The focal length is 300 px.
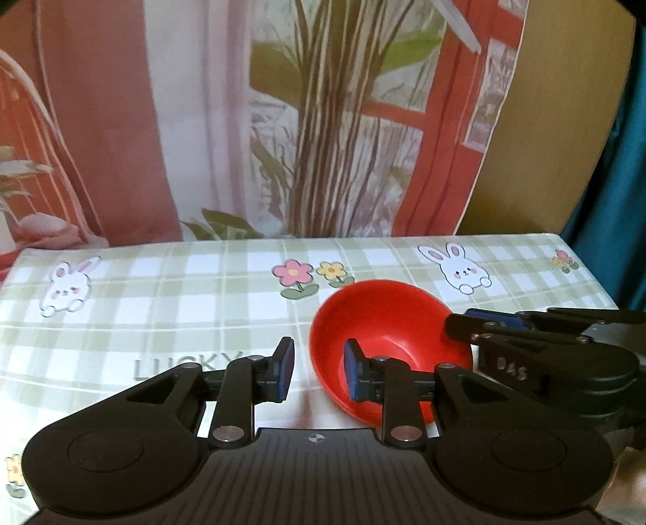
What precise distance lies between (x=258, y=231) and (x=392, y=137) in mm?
207

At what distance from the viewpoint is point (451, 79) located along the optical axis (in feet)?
0.830

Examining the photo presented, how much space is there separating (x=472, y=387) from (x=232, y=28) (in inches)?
12.97

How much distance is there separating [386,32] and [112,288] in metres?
0.378

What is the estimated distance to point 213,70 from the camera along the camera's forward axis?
246 millimetres

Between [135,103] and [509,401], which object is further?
[135,103]

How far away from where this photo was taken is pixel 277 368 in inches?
3.88

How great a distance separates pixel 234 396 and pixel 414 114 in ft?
1.026

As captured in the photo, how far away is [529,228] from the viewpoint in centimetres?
44.1

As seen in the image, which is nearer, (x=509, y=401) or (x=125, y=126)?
(x=509, y=401)

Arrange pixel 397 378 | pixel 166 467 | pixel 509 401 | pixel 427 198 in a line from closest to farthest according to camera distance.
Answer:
1. pixel 166 467
2. pixel 509 401
3. pixel 397 378
4. pixel 427 198

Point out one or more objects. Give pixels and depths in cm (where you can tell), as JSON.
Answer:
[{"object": "red bowl", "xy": [387, 335]}, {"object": "checked cloth", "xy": [161, 315], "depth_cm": 25.3}]

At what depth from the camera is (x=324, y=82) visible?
10.29 inches

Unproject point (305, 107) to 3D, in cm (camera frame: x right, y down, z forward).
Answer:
(-1.7, -16.6, 28.3)

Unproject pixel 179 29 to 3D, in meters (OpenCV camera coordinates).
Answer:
(-0.141, -0.234, 0.201)

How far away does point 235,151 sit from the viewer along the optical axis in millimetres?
314

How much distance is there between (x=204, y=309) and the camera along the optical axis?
0.269 m

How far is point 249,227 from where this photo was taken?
38.7 centimetres
